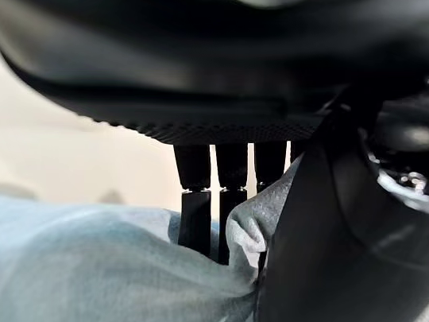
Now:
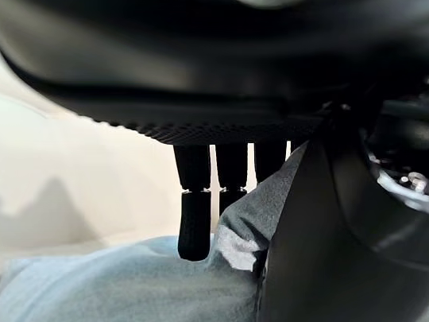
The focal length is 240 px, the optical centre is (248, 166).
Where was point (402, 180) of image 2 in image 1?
on the gripper
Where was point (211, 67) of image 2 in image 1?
on the gripper
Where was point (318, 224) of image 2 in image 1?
on the gripper
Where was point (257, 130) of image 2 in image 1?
on the gripper
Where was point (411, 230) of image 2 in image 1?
on the gripper
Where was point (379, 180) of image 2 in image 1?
on the gripper
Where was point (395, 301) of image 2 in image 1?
on the gripper
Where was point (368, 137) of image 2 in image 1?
on the gripper
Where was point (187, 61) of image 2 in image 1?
on the gripper
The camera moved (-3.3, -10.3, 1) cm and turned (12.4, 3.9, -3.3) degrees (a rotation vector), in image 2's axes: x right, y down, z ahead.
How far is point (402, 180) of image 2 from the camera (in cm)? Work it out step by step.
In image 1: it moves with the camera, so can't triangulate
Depth by eye ~ 5.0 cm
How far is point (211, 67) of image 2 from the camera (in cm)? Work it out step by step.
In image 1: it moves with the camera, so can't triangulate
Depth by eye ~ 5.1 cm
